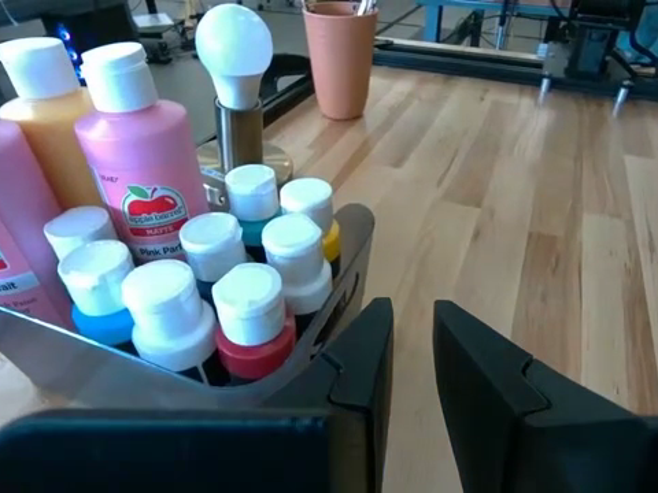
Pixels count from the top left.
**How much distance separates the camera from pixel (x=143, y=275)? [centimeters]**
around 18.1 cm

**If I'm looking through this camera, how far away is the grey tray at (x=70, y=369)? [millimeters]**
around 219 mm

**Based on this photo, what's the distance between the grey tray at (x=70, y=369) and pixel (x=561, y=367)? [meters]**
around 0.264 m

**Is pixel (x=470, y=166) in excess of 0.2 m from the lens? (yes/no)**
yes

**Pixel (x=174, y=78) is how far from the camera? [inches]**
around 130.0 in

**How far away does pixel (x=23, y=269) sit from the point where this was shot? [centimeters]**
around 21.2 cm

